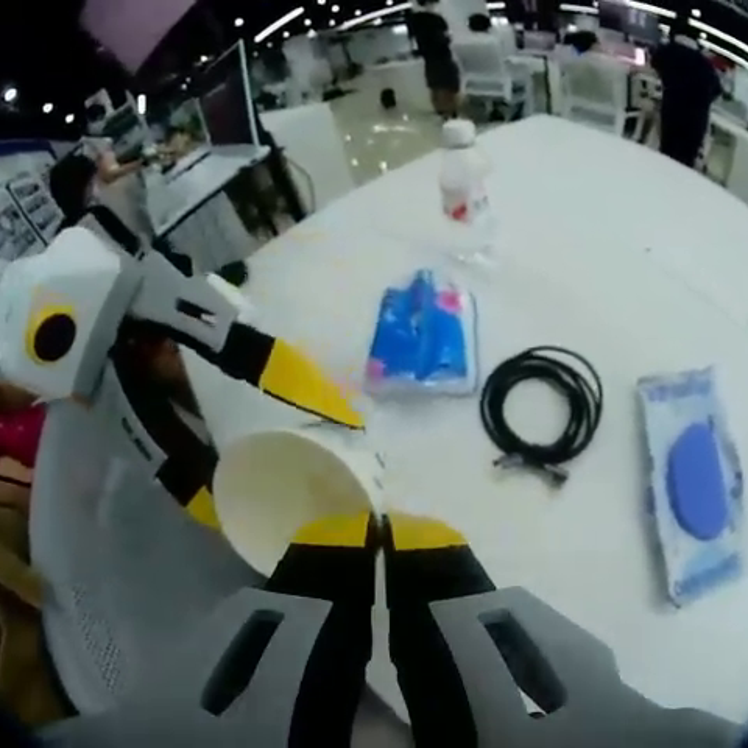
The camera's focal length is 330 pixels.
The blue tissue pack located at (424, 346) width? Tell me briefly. Just about 10.1 centimeters.
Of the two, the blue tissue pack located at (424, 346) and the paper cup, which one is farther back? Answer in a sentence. The blue tissue pack is the more distant one.
